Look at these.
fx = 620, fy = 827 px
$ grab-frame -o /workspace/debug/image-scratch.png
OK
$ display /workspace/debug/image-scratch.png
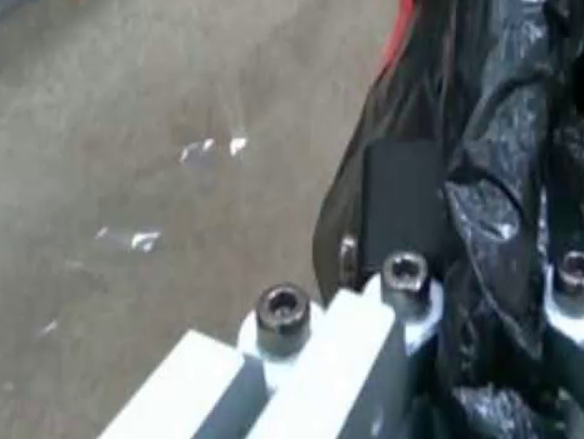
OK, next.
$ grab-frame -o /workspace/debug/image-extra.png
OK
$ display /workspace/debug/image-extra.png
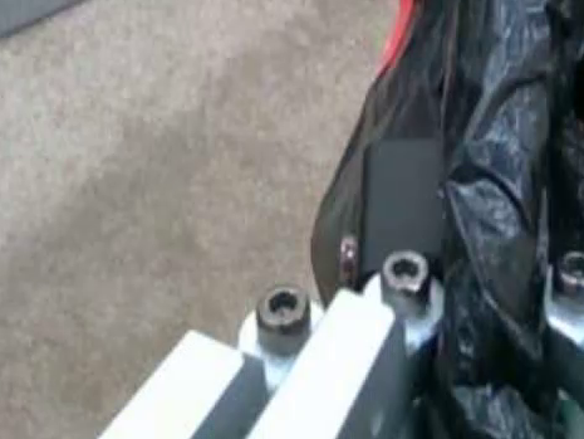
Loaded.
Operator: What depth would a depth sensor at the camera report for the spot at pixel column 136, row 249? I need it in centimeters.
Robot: 50.4 centimeters
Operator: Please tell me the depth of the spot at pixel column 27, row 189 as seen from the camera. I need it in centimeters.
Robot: 50.7 centimeters
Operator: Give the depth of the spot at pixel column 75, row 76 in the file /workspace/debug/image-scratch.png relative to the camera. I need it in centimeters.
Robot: 52.4 centimeters
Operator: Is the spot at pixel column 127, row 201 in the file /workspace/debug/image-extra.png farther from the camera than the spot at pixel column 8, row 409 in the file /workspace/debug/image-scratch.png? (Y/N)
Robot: Y
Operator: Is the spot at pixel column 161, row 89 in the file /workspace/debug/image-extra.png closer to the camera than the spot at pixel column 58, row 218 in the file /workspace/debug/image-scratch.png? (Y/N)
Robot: N
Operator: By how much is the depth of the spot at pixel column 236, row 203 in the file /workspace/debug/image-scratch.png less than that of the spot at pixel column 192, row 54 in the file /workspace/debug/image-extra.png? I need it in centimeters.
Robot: 10.8 centimeters
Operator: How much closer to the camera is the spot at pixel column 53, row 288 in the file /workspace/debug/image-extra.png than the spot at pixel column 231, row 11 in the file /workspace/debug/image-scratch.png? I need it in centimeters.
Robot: 10.6 centimeters
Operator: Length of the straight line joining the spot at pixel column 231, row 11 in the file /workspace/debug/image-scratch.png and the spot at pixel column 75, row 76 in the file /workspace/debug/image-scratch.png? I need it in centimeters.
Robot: 14.2 centimeters
